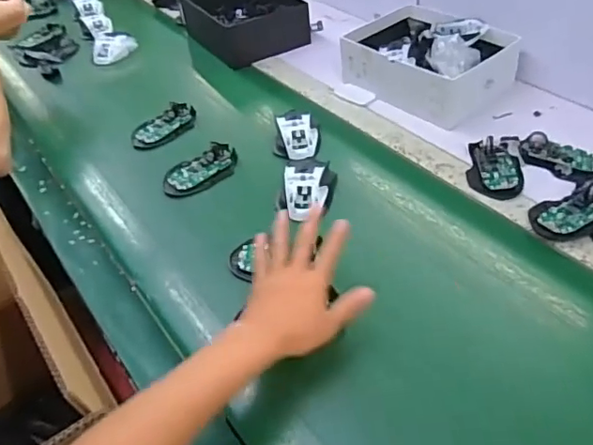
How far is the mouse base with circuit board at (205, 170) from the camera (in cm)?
78.7
